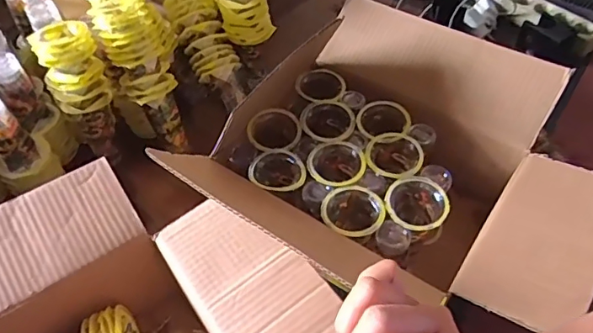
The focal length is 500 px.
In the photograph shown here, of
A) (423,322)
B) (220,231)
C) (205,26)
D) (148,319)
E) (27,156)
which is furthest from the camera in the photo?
(205,26)

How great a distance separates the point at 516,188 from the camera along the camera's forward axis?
576 mm

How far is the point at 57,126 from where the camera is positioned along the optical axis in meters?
0.771

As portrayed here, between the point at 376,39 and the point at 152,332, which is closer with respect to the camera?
the point at 152,332

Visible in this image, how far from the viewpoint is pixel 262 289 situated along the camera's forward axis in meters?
0.514

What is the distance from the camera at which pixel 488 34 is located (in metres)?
1.000

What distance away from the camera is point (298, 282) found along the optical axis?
50.7 cm

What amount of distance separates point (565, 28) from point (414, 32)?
394 millimetres

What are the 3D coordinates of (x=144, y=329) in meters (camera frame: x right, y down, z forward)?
(-0.191, 0.205, 0.623)

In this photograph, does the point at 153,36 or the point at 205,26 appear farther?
the point at 205,26

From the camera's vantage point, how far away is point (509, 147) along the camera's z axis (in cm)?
64.3

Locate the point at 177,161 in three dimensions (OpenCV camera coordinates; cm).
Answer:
(-13.0, -0.5, 54.1)

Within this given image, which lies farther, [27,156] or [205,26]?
[205,26]

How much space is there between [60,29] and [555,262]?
2.266 feet

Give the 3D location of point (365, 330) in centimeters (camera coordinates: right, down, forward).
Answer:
(3.1, 7.4, 22.5)

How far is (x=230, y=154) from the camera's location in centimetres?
64.4

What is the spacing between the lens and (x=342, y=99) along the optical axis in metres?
0.703

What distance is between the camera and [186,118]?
889 mm

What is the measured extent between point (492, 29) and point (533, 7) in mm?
91

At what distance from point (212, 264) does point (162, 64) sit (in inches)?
13.76

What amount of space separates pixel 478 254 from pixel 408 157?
18.9 cm

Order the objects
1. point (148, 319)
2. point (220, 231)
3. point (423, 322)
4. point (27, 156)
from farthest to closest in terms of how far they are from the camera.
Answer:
point (27, 156), point (148, 319), point (220, 231), point (423, 322)

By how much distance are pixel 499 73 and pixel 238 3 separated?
39.2cm
